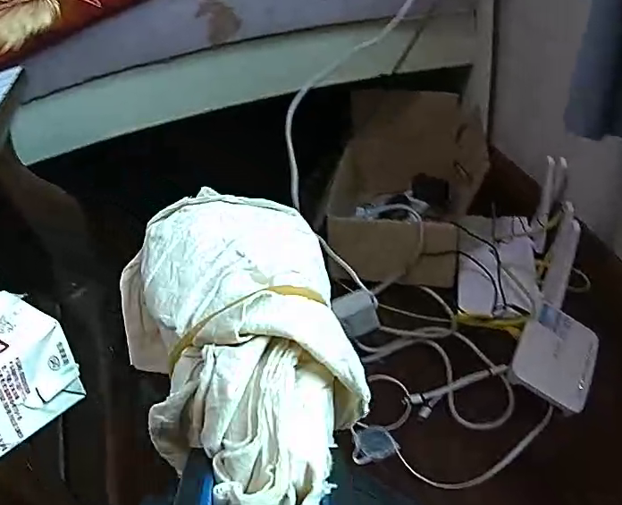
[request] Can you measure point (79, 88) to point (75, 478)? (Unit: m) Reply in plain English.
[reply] Roughly 0.528 m in a straight line.
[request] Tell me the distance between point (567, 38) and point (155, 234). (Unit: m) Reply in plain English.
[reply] 0.787 m or so.
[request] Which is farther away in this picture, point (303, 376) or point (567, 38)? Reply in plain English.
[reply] Point (567, 38) is the farther one.
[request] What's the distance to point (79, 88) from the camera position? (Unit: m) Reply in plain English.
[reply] Its depth is about 0.713 m.
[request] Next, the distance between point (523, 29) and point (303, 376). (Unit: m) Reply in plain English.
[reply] They're about 0.887 m apart.
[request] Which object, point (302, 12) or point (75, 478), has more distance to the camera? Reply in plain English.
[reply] Point (302, 12), by depth.
